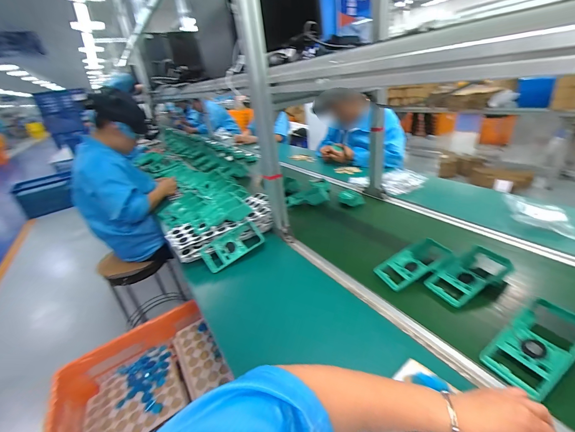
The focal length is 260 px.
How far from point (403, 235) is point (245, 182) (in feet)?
3.186

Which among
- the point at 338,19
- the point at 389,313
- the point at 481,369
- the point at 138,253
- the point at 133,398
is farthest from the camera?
the point at 338,19

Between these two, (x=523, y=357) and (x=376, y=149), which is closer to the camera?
(x=523, y=357)

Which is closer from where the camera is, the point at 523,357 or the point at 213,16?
the point at 523,357

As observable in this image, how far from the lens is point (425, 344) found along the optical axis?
49.1 centimetres

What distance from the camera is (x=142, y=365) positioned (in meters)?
1.117

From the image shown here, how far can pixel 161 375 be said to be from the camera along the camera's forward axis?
1.036 m

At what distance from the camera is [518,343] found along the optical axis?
1.495 ft

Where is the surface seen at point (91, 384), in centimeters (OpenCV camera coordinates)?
(-76.4, 65.6, 102.9)

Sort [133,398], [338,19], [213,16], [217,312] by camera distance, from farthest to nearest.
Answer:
[338,19] > [213,16] > [133,398] > [217,312]

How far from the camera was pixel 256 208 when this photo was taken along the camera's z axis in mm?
921

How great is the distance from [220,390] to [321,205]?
91.9 centimetres

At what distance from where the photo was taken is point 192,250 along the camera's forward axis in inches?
31.89

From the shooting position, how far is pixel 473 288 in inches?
22.51

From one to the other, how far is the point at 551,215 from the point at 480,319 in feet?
1.609

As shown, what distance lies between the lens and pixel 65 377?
0.947 m

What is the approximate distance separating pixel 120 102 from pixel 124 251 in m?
0.735

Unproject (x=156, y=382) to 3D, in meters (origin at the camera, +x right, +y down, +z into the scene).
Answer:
(-0.500, 0.635, 1.005)

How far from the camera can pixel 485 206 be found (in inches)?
34.17

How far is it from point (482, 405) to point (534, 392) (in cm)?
18.0

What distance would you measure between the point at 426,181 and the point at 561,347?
2.541 ft

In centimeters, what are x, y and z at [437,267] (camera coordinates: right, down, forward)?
(35.6, 12.2, 62.5)

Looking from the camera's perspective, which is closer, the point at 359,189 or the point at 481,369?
the point at 481,369
